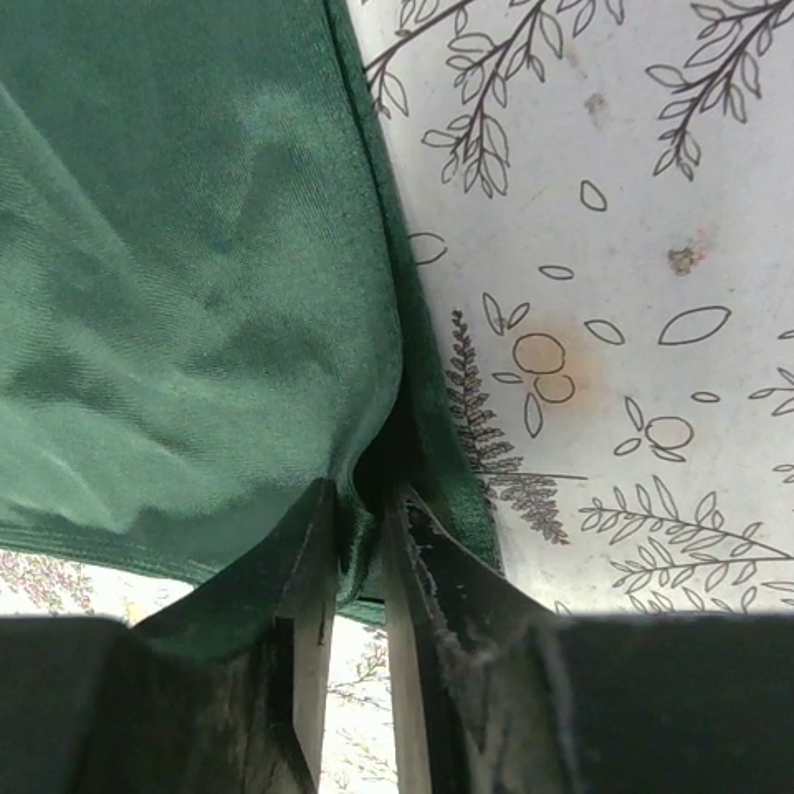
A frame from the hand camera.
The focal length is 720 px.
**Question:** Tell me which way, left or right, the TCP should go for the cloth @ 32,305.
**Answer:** left

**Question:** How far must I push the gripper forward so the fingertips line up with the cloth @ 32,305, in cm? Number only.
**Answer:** 5.6

